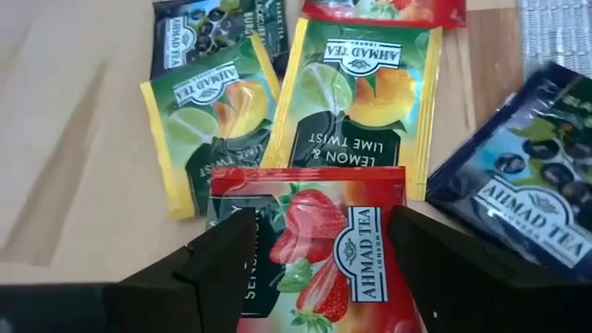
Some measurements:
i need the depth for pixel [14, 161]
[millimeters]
196 millimeters or so.
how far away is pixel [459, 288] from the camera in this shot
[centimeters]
Approximately 6.8 centimeters.
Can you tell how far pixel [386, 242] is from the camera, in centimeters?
Maybe 10.9 centimeters.
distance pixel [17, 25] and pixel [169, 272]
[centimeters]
Roughly 28.1 centimeters.
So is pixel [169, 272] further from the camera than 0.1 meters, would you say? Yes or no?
no
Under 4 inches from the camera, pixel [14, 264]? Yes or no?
no
